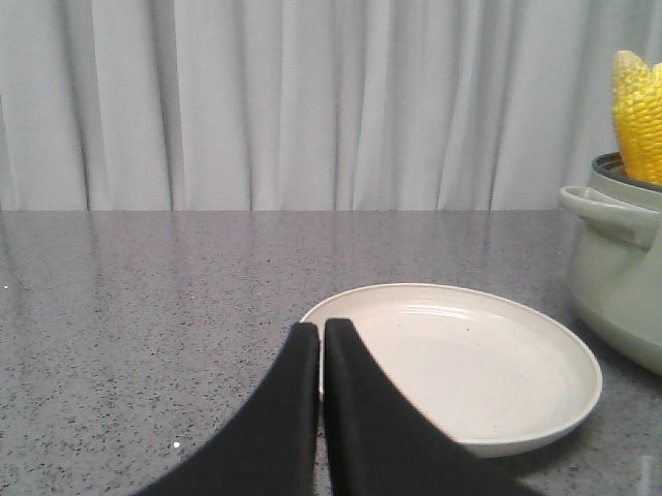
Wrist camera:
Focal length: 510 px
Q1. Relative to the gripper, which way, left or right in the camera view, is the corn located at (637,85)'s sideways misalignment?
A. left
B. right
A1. B.

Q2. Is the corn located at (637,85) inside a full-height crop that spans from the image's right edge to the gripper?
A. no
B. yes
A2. B.

